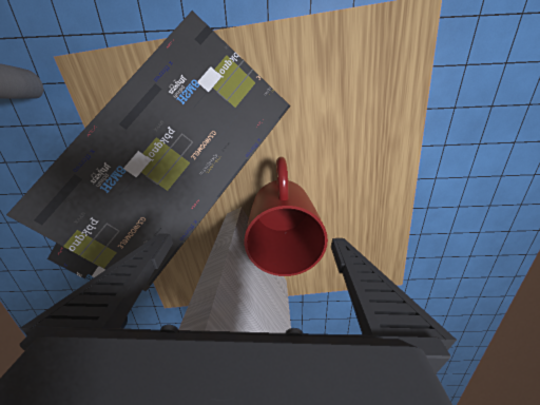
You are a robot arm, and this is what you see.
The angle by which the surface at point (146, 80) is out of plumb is 65 degrees.
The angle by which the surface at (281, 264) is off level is 89 degrees.
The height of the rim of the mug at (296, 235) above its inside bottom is 86 millimetres.
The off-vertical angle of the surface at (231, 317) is 0 degrees.
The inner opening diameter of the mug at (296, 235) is 77 millimetres.
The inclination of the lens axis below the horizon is 67 degrees.
